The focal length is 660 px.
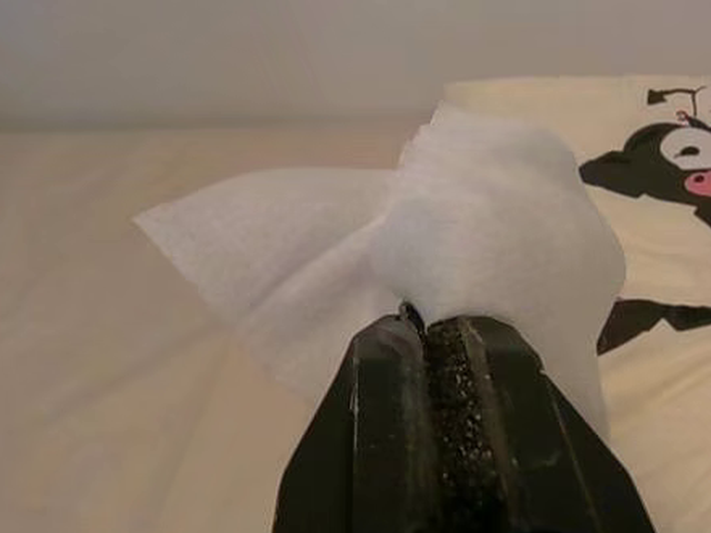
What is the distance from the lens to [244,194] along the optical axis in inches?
5.38

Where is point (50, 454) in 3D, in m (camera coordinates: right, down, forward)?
(-0.260, 0.161, 0.551)

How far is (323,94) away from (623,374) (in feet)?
2.01

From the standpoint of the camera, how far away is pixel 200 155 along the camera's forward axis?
0.87 metres

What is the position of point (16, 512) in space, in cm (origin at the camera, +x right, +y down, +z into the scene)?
(-27.1, 19.7, 51.5)

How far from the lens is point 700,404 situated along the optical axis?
0.37 m

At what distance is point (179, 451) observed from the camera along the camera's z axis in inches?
20.88

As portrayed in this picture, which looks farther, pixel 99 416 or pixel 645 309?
pixel 99 416

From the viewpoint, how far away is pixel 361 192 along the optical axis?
132 millimetres

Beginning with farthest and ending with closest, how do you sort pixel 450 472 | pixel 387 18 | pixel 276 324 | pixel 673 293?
pixel 387 18, pixel 673 293, pixel 276 324, pixel 450 472

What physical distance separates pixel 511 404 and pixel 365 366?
1.7 centimetres

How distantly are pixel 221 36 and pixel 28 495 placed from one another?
1.976ft

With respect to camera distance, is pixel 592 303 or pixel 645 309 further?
pixel 645 309

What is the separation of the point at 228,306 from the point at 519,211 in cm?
5.9

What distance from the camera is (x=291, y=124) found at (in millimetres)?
897

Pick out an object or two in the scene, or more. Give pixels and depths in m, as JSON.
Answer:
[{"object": "white tissue", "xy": [482, 224], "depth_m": 0.109}]

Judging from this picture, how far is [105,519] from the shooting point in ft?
1.63

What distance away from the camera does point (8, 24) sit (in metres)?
0.90
